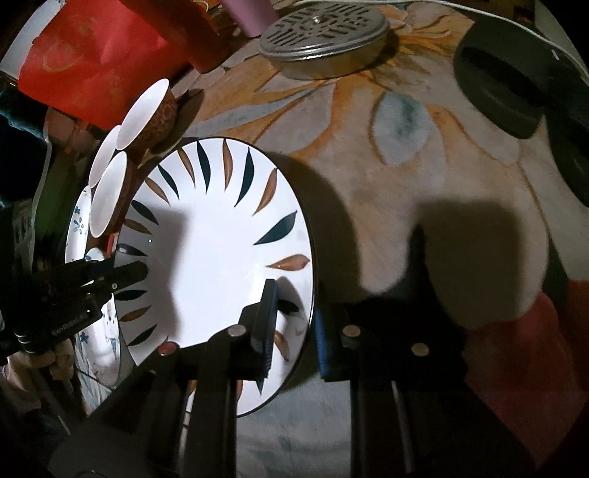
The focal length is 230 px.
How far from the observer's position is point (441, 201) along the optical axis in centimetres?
11.9

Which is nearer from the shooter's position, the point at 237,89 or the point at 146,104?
the point at 237,89

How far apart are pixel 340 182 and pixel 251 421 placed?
0.20 metres

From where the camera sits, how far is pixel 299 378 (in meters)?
0.13

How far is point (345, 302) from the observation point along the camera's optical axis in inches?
5.17

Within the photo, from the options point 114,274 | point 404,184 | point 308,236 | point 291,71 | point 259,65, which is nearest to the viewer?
point 308,236

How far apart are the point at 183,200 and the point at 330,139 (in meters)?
0.13

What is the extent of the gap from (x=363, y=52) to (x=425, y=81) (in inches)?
2.31

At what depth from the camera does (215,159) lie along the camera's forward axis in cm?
15.4

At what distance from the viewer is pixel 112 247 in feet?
0.86

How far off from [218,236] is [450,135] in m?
0.19

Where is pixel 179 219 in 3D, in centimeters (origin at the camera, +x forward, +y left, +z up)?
(18.3, 9.8, 1.3)

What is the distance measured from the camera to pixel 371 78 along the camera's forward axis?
155 mm

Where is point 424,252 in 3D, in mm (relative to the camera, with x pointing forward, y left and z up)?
(119, -80, -10)

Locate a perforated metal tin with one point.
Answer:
(324, 40)

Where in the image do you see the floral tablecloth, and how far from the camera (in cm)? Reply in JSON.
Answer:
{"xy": [405, 177], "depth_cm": 13.1}

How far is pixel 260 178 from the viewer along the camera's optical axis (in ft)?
0.44

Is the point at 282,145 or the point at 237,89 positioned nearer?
the point at 282,145

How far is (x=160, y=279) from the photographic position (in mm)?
182
